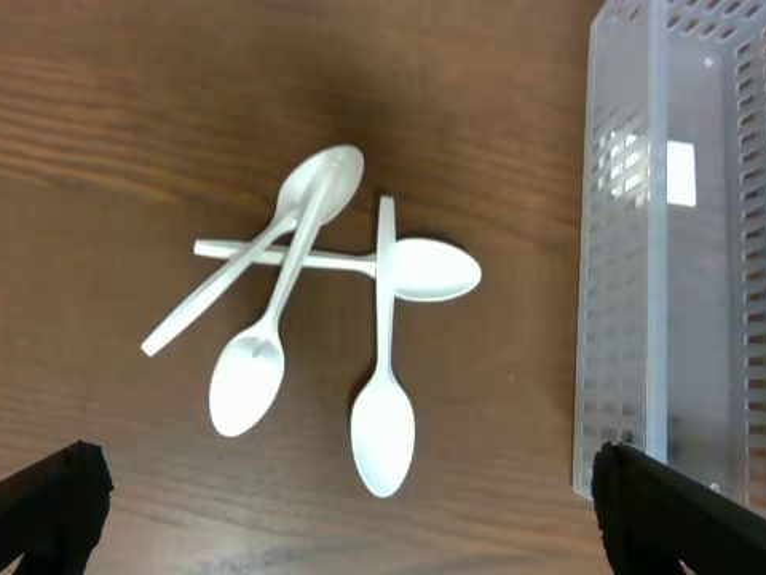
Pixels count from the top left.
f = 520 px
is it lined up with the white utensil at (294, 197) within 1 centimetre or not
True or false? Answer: False.
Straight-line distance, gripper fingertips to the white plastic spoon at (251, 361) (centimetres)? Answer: 19.7
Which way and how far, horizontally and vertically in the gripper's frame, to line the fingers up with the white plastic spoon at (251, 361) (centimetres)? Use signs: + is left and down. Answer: [5.1, 9.0]
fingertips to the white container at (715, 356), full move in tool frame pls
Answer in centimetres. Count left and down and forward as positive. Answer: [-23.6, 11.0, 20.3]
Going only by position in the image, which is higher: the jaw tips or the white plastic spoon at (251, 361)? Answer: The white plastic spoon at (251, 361).
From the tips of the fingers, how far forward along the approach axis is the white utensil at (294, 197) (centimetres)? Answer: 23.1
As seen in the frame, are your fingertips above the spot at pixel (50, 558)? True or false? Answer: True.
